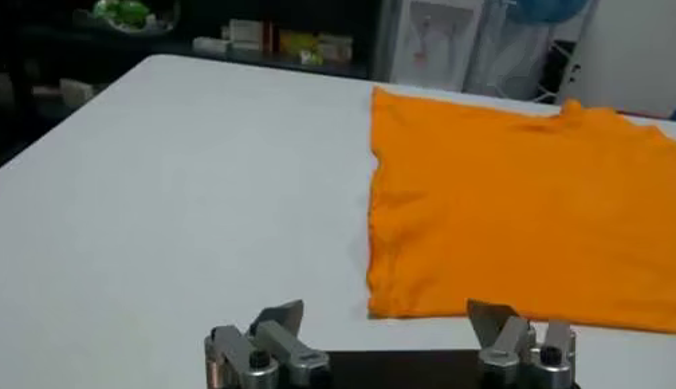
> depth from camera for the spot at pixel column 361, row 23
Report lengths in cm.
It's roughly 194 cm from the lens.
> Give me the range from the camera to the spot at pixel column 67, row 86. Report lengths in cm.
That's 193 cm.
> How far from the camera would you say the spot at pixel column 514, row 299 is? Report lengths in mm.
Depth: 341 mm.
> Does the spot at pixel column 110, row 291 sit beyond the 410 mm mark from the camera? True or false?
false
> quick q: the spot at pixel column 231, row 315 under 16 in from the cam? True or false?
true
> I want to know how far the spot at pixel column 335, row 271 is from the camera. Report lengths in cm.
The depth is 36 cm.
